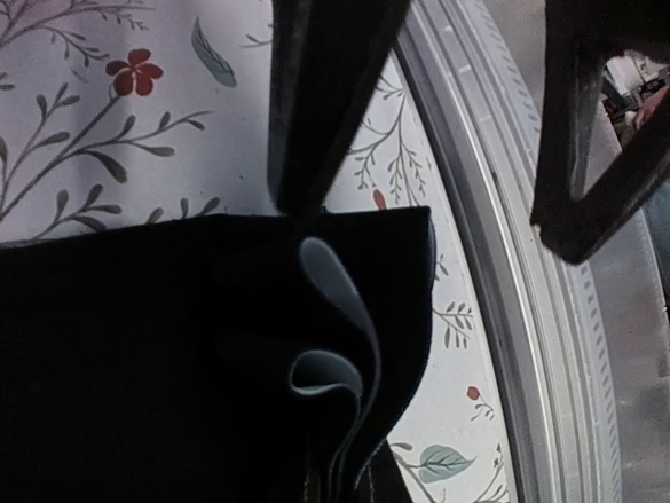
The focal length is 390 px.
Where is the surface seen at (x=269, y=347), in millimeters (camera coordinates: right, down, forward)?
(-12, 18, 72)

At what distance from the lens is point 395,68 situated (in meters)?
0.174

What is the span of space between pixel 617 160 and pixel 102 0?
0.508 feet

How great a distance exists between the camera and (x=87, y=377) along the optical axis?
2.74 inches

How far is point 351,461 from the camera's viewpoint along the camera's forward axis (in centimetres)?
7.4

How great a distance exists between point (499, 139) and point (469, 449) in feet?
0.573

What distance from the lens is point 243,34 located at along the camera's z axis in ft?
0.411

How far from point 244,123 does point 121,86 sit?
4.1 centimetres

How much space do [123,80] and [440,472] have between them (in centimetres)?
17.0

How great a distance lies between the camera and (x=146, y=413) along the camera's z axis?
0.247 ft

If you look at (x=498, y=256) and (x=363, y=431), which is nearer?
(x=363, y=431)

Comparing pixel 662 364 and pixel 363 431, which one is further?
pixel 662 364

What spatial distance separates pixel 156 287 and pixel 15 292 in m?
0.034

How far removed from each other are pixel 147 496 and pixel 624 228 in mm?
507

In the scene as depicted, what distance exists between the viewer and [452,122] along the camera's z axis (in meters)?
0.198

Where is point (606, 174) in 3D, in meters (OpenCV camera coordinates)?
(0.060, -0.016, 0.070)

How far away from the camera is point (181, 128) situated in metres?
0.104

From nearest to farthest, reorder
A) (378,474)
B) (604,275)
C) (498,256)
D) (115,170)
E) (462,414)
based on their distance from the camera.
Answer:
(378,474)
(115,170)
(462,414)
(498,256)
(604,275)

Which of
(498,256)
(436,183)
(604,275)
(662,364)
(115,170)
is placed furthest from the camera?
(662,364)

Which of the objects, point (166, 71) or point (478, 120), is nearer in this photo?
point (166, 71)

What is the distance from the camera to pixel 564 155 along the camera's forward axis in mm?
82

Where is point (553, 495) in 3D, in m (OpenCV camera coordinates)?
(0.126, 0.143, 0.172)

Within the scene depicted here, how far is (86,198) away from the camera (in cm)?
8.4
